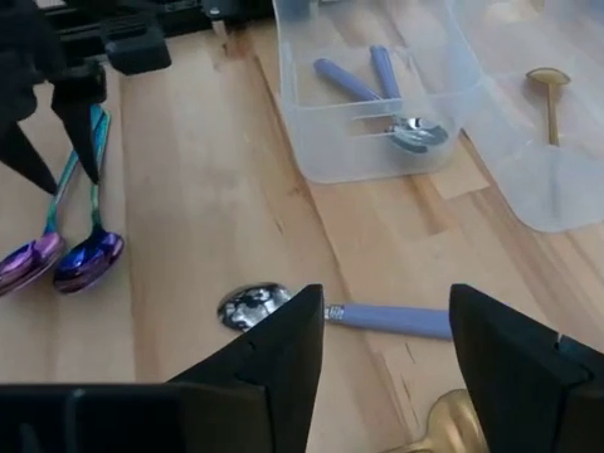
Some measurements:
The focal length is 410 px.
Of the gold spoon located at <453, 410> and the iridescent spoon located at <93, 256>, the one the claw is nearest to is the gold spoon.
Lining up the fingers on the lilac handle located at <327, 69> means moving them 3.7 centimeters to the left and 6.1 centimeters up.
The lilac handle located at <327, 69> is at a depth of 39.7 centimeters.
